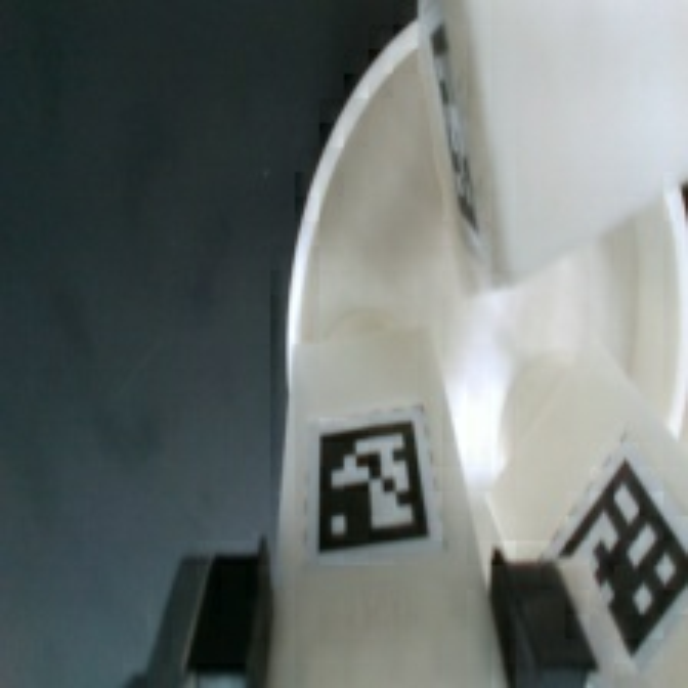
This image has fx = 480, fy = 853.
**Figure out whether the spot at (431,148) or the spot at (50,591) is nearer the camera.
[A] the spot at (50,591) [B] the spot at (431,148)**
B

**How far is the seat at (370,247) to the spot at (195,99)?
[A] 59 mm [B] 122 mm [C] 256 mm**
A

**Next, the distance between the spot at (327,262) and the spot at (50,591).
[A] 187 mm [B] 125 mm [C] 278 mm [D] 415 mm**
B

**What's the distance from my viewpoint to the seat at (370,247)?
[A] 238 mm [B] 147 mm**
B

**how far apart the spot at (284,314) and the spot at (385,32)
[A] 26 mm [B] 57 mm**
B

